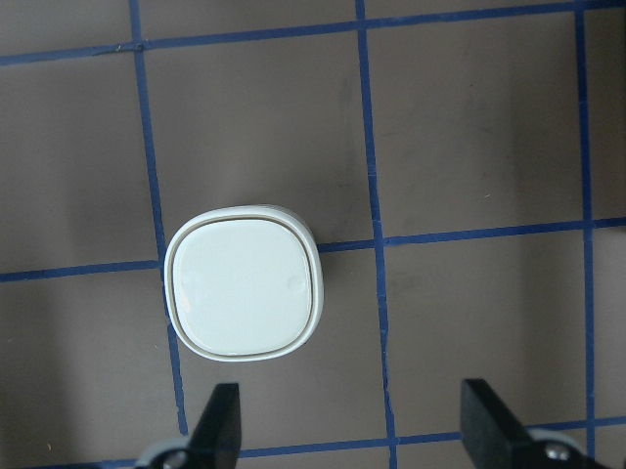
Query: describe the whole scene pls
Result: The camera looks down on a flat grey-brown surface divided into a grid by blue lines. A plain white object with rounded corners and a raised rim sits left of centre, over one of the line crossings. Two dark, blurry gripper fingers poke in from the bottom edge.
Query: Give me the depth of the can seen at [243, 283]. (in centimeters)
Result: 38.8 centimetres
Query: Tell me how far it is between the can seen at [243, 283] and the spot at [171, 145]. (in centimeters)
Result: 20.2 centimetres
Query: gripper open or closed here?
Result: It looks open, with a wide gap between the two dark fingers at the bottom edge.
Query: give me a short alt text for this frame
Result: A white rounded-square object sits on a grey-brown surface marked with a grid of blue lines.
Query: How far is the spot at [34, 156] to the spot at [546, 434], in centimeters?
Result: 67.1 centimetres
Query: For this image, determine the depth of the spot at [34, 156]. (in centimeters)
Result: 49.5 centimetres
